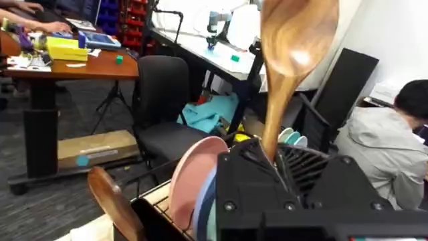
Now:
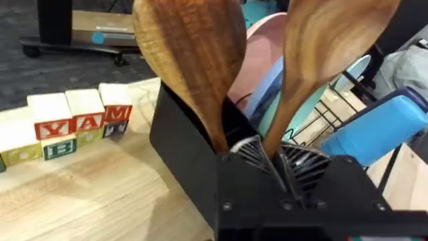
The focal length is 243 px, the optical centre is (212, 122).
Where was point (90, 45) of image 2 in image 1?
[75, 169]
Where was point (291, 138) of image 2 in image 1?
hidden
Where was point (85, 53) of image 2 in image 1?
[71, 177]
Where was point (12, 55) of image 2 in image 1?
out of view
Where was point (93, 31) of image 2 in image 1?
[77, 155]
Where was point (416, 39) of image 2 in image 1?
[360, 98]
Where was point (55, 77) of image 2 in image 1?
[42, 208]
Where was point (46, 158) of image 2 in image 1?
out of view
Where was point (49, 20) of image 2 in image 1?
[36, 157]
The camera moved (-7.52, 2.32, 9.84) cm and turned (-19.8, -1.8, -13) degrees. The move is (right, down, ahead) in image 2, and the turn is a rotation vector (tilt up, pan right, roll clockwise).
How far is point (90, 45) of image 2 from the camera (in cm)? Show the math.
Match in image 1: (75, 169)
Lens distortion: small
Corrected for the turn = (75, 169) rotated by (19.8, 1.8, 13) degrees = (85, 53)
Disparity in y = 53 - 45 = 8 px, too small to triangulate
Estimated depth ≈ 147.6 cm
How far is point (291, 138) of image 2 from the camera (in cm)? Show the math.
Match in image 1: hidden, so can't triangulate
Estimated depth ≈ 44.2 cm
